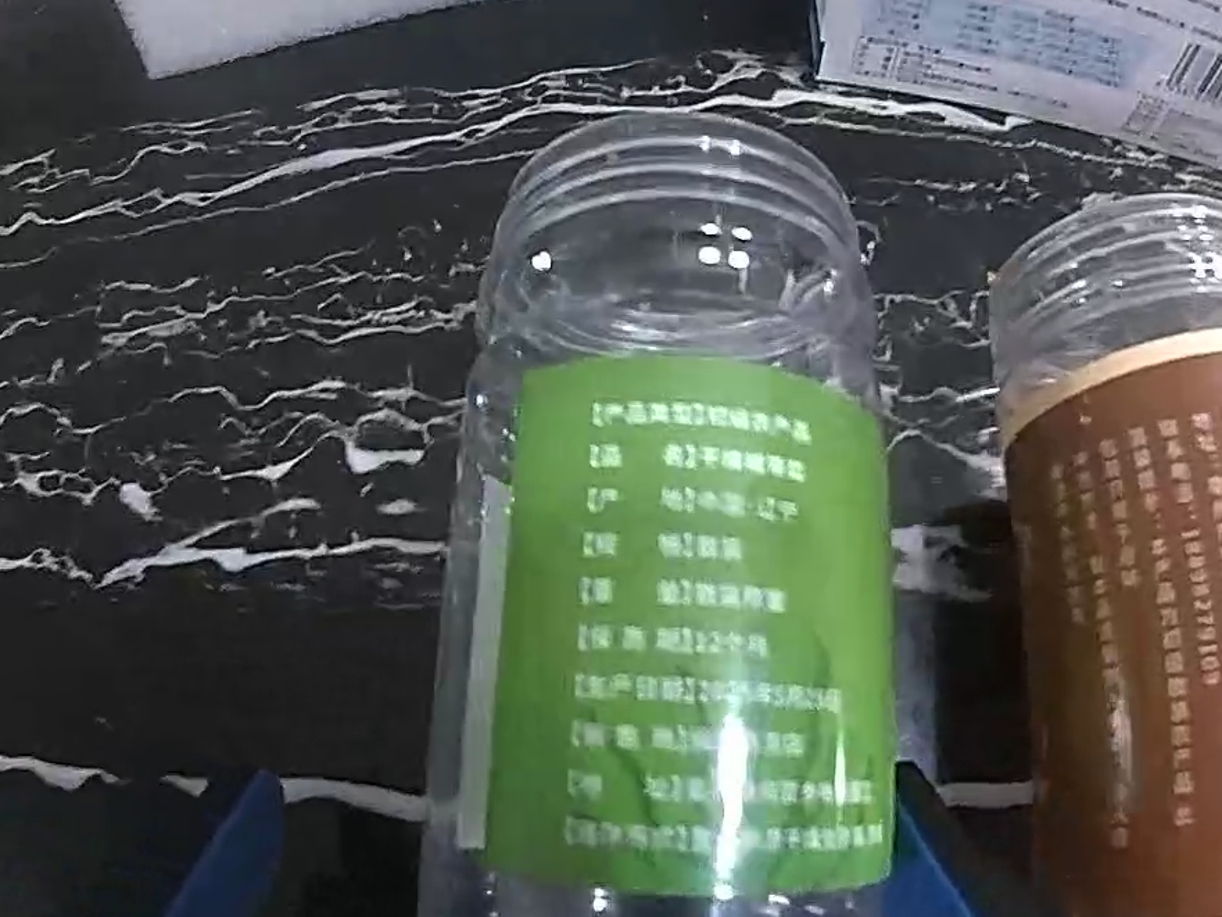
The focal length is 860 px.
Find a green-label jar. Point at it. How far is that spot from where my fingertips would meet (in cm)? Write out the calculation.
Where the fingertips would meet: pixel (572, 749), depth: about 13.1 cm
Green-label jar: pixel (655, 860), depth: about 7.9 cm
Forward = object depth - fingertip depth = 7.9 - 13.1 = -5.2 cm
Right of the fingertips: about 0.8 cm
Down from the fingertips: about -0.2 cm
Distance = sqrt(forward^2 + right^2 + down^2) = sqrt((-5.2)^2 + 0.8^2 + (-0.2)^2) = 5.3 cm
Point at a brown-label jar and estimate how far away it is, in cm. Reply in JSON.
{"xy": [1194, 566], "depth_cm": 8.5}
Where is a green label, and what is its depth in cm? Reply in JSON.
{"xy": [694, 729], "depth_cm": 8.2}
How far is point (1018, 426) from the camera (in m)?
0.113
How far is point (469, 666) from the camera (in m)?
0.095
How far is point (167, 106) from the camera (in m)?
0.194
